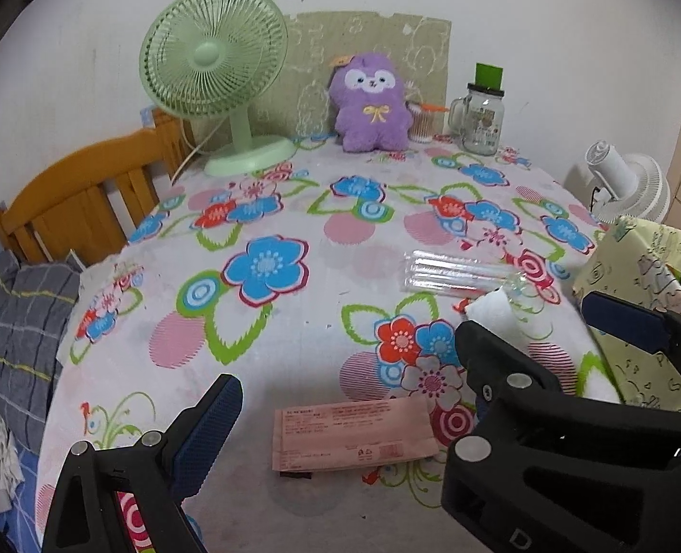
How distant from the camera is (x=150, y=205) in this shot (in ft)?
1.99

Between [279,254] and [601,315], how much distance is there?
26.1cm

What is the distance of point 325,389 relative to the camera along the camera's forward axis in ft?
0.58

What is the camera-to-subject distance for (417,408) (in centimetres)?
15.8

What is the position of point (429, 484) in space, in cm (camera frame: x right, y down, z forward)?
(4.8, 11.4, 12.7)

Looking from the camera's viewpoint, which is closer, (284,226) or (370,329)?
(370,329)

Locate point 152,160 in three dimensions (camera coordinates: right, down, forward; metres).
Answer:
(-0.426, -0.267, 0.528)

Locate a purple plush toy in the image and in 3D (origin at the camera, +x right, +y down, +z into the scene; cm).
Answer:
[372, 104], at (5.0, -29.6, 44.1)

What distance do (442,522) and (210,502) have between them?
13.2cm

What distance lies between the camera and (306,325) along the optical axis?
0.22m

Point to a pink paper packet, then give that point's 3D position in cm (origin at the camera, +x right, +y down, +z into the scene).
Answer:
(354, 433), at (0.7, 8.7, 14.7)

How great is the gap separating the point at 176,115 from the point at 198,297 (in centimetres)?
29.8

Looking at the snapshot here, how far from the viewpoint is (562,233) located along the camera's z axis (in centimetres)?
29.5

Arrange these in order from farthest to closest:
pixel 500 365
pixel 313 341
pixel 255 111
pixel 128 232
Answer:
1. pixel 128 232
2. pixel 255 111
3. pixel 313 341
4. pixel 500 365

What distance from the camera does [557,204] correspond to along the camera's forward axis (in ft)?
1.16

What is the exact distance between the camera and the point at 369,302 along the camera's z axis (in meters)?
0.23

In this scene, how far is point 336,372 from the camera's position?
186 mm

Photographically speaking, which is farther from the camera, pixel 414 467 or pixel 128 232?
pixel 128 232

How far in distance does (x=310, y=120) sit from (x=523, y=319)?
21.94 inches

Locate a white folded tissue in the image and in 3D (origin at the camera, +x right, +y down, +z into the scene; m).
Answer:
(492, 314), at (0.112, 0.027, 0.196)
